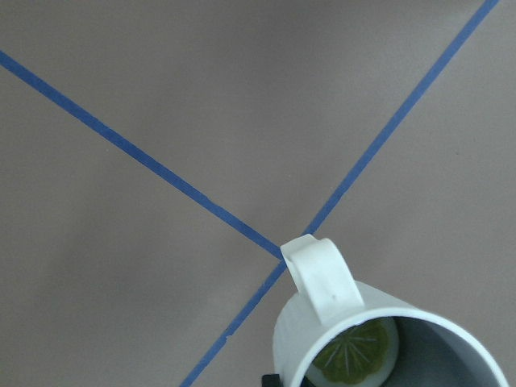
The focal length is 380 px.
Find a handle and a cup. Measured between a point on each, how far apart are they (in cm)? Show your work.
Handle: at (319, 272), depth ≈ 15.3 cm
Cup: at (429, 351), depth ≈ 18.1 cm
Gap across the image ≈ 7.3 cm
Depth gap = 18.1 − 15.3 = 2.8 cm
Total distance = √(gap across the image² + depth gap²) = √(7.3² + 2.8²) = 7.8 cm
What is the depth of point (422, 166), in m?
0.371
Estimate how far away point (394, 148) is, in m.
0.363
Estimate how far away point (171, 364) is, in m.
0.386
